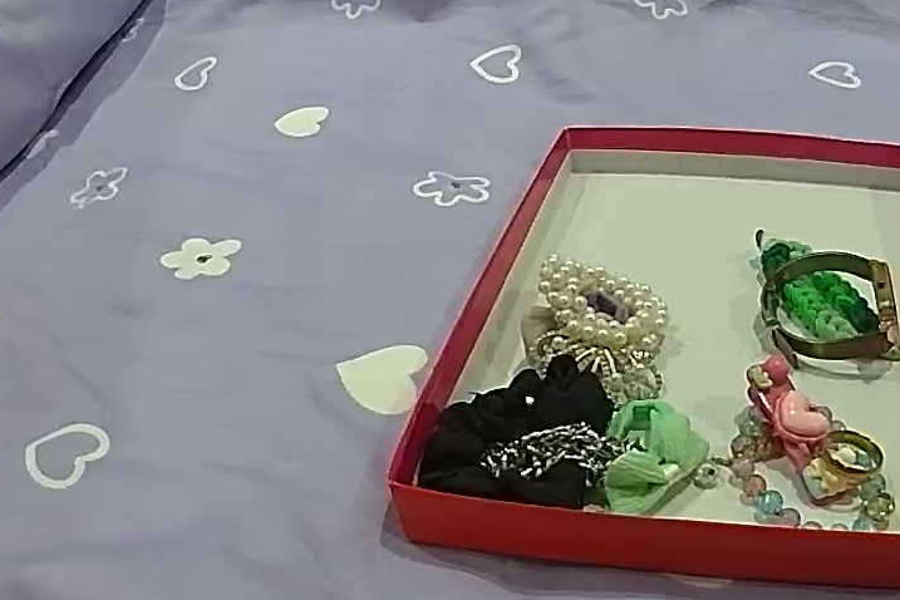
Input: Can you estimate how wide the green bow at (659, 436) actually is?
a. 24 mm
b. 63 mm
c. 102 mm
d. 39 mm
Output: d
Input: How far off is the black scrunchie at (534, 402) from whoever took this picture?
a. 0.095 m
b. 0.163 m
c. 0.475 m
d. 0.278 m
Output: d
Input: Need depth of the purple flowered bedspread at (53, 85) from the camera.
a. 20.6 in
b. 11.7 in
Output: a
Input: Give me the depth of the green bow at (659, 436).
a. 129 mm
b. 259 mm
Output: b
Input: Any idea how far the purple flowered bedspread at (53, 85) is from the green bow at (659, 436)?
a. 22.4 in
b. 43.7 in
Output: a
